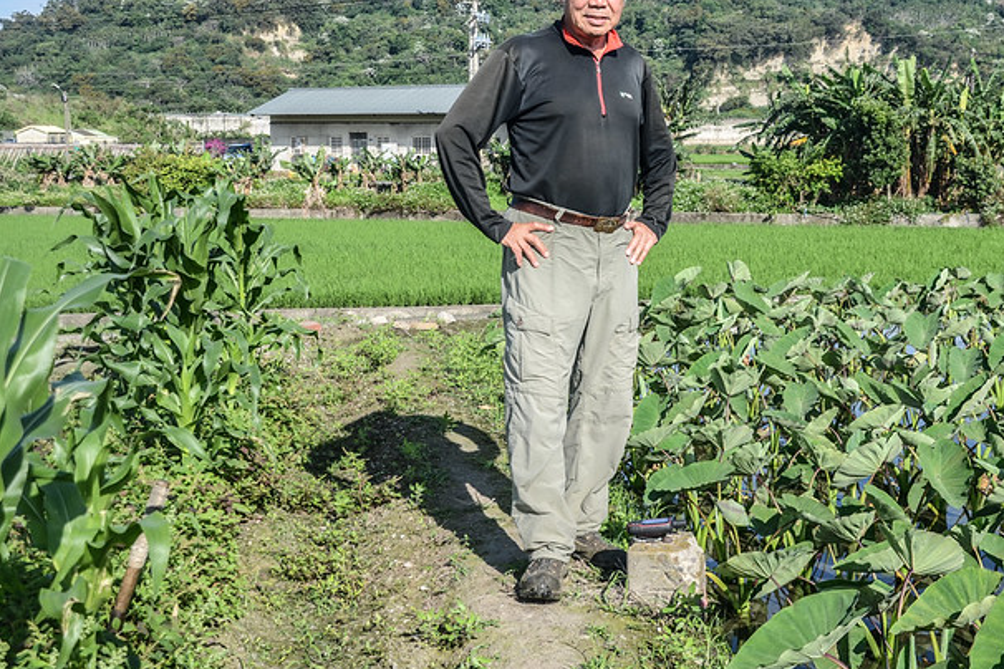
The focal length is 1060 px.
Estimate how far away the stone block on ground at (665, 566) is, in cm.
339.3
